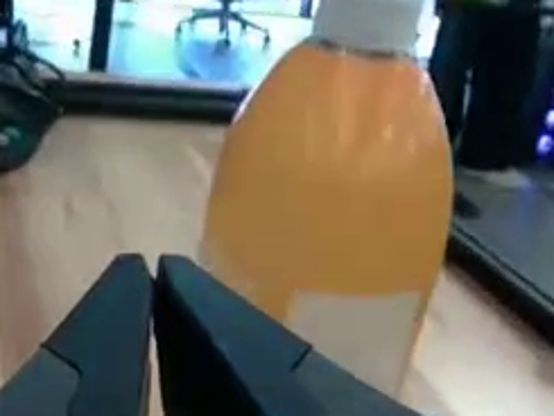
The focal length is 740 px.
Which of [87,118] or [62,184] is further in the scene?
[87,118]

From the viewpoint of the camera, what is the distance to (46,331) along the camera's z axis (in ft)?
1.281

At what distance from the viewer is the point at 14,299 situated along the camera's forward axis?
1.344ft

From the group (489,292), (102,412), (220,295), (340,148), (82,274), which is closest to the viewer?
(102,412)

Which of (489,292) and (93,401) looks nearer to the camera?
(93,401)

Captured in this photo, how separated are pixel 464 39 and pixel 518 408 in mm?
3019

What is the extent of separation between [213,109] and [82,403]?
740 mm

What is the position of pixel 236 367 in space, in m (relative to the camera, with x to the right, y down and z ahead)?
(-0.004, 0.015, 0.073)

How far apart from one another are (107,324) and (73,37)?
296.9 cm

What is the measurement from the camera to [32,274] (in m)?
0.440

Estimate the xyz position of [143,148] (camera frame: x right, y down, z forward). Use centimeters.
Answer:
(-12.3, -5.5, 67.6)

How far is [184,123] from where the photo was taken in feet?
2.524

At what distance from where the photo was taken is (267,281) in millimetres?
249

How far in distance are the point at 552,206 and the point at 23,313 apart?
3219 mm

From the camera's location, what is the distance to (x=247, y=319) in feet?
0.279

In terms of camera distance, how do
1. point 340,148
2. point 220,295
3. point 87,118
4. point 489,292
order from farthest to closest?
point 87,118, point 489,292, point 340,148, point 220,295

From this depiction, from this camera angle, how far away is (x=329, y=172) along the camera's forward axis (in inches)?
9.28

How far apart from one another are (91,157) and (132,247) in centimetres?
16.3

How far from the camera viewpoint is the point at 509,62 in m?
3.375

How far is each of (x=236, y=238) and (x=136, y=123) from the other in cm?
51.4

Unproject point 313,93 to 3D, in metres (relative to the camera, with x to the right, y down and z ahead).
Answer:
(0.010, -0.036, 0.238)

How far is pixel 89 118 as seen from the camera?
729 millimetres

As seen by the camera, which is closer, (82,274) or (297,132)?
(297,132)
